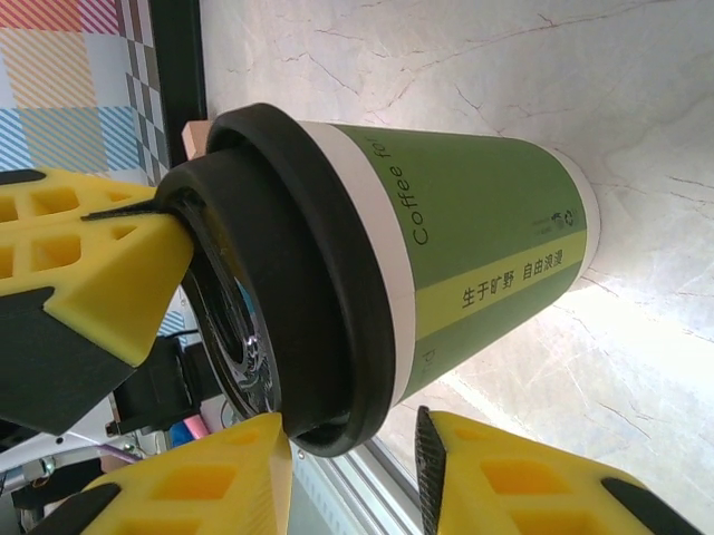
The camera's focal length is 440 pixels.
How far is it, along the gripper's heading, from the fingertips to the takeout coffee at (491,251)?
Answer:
about 3 cm
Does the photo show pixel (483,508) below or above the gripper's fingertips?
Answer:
below
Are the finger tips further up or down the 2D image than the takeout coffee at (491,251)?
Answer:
down
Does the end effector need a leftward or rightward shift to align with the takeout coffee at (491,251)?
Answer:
right
